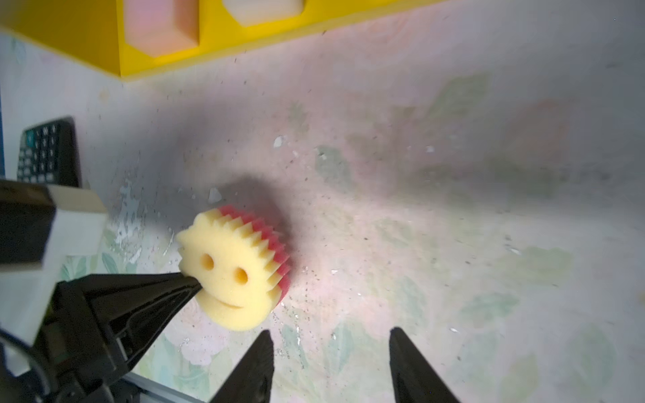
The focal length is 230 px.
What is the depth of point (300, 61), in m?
0.22
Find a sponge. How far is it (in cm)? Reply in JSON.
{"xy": [234, 272], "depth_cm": 19.2}
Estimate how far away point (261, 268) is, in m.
0.18
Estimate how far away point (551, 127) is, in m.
0.17
